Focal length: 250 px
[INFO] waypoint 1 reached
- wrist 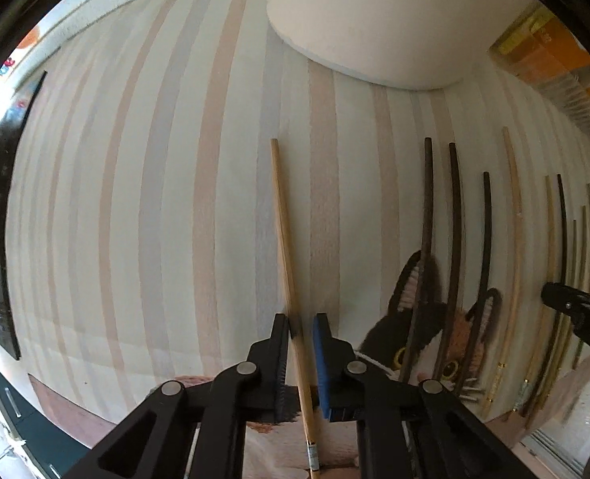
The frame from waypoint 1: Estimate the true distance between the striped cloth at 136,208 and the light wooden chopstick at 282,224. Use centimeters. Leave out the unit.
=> 8.5
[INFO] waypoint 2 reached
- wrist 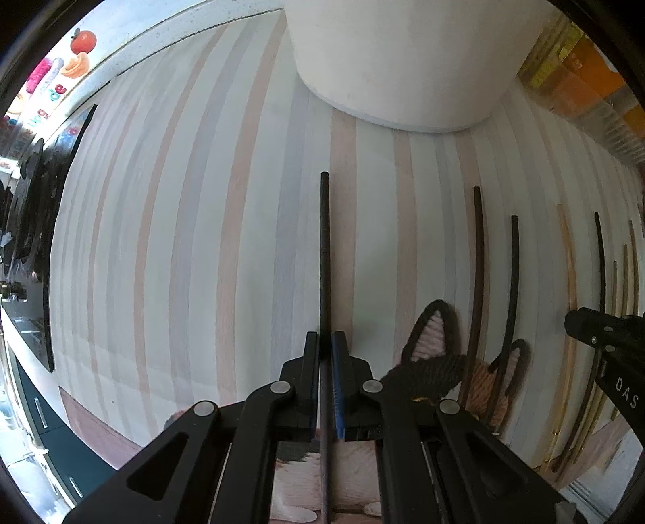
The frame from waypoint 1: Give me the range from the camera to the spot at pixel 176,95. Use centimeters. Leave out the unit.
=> 11.9
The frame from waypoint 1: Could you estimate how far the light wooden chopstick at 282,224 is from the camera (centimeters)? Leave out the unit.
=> 11.5
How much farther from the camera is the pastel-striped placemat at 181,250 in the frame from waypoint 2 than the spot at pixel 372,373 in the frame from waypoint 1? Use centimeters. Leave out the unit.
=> 6.0
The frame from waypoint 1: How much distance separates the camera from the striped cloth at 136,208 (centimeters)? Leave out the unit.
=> 11.7
